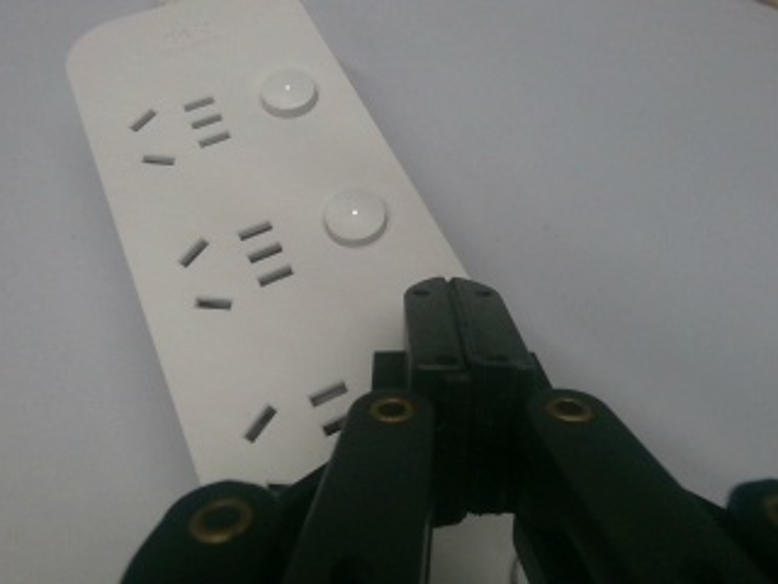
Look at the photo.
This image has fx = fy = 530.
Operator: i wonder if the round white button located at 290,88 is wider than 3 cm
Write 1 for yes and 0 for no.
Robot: 0
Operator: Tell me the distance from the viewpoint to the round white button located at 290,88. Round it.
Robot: 14 cm
